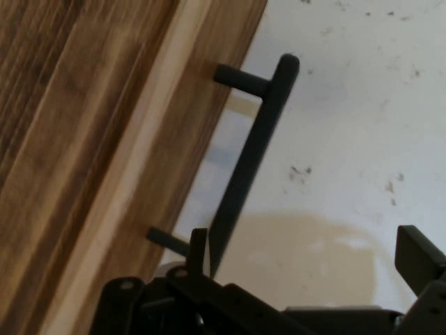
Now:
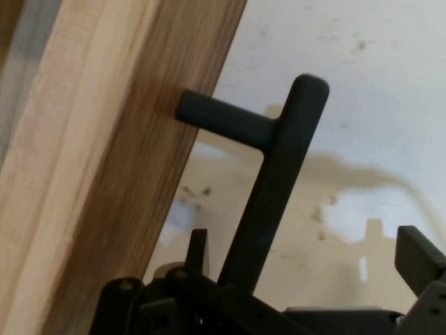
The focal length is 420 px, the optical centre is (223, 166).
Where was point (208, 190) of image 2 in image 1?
[310, 169]
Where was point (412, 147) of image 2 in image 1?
out of view
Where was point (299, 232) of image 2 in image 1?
[375, 198]
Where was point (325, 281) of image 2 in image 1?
[394, 232]
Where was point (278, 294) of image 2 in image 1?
[360, 241]
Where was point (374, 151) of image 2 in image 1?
[429, 143]
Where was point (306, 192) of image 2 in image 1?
[381, 171]
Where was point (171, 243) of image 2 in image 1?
[282, 204]
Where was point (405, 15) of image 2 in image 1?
out of view
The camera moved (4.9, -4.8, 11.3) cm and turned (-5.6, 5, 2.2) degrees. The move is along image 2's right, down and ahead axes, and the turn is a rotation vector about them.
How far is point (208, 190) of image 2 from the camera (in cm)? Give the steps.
Match in image 1: (310, 169)
Lens distortion: small
Corrected for the turn = (310, 169) rotated by (5.6, -5, -2.2) degrees = (272, 125)
Parallax in y = 125 - 190 = -65 px
Pixels from centre = 125 - 166 = -41 px
Depth = (focal length · move down - pixels from centre · move ahead) / parallax = (420 · (-4.8) - (-41) · 11.3) / (-65) = (-2016 - (-463.3)) / (-65) = -1552.7 / (-65) = 23.9 cm
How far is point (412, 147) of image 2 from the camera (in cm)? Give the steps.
Match in image 1: out of view, so can't triangulate
Depth ≈ 22.7 cm
